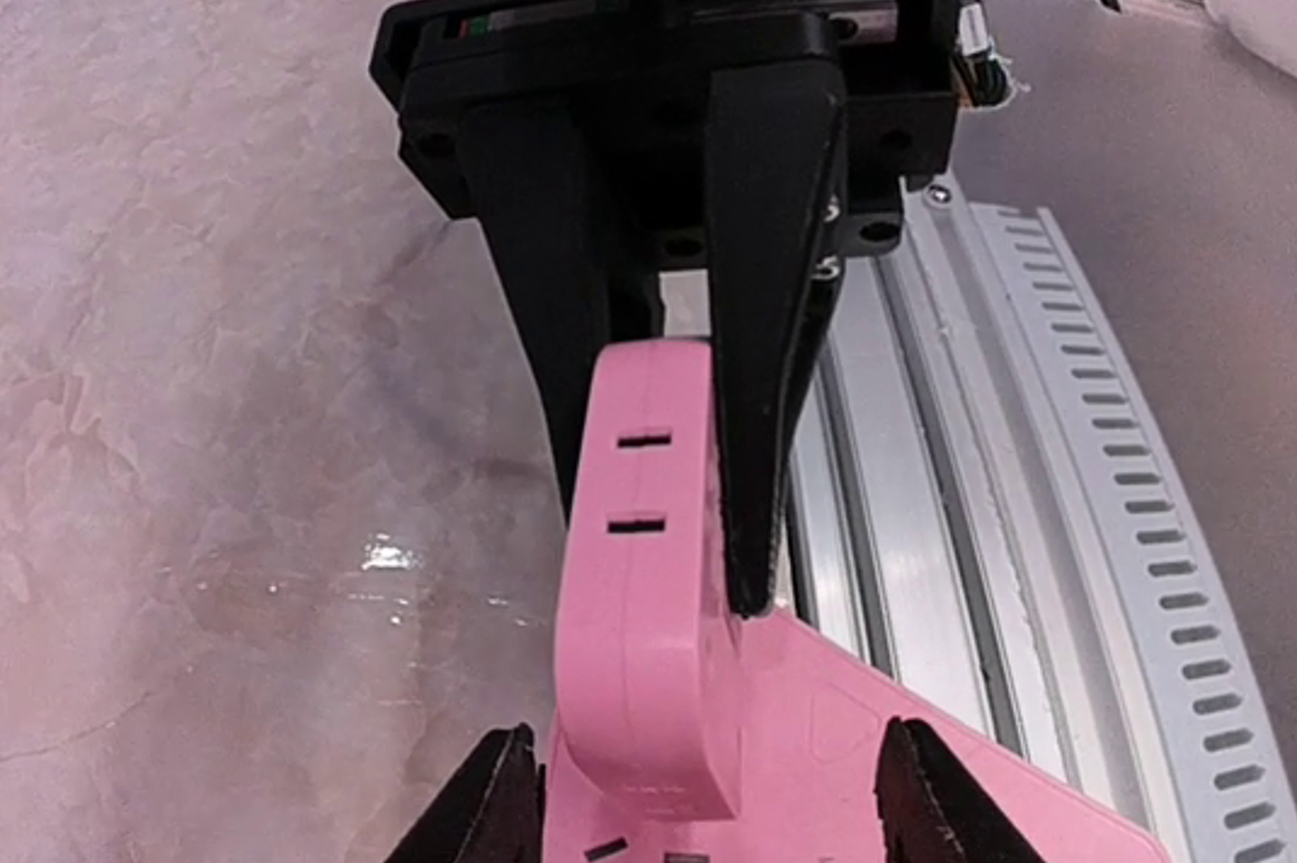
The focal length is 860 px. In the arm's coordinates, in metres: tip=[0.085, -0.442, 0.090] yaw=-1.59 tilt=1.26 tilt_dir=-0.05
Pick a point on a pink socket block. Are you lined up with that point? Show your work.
Pink socket block: pixel (663, 747)
Going straight down, the gripper lands at: (707, 761)
Offset right in the picture ≈ -0.006 m
Offset up in the picture ≈ 0.000 m
Picture right, in the arm's axes = (cos(yaw), sin(yaw)) = (cos(-1.59), sin(-1.59)) = (-0.019, -1.000)
Picture up, in the arm's axes = (-sin(yaw), cos(yaw)) = (1.000, -0.019)
Move = offset right × picture right + offset up × picture up = -0.006 × (-0.019, -1.000) + 0.000 × (1.000, -0.019) = (0.000, 0.006) m
Target = tip + move = (0.085, -0.442) + (0.000, 0.006) = (0.085, -0.436) m
Length of the move = √(0.000² + 0.006²) = 0.006 m
Lined up (within 0.02 m)? 0.006 < 0.02, so yes
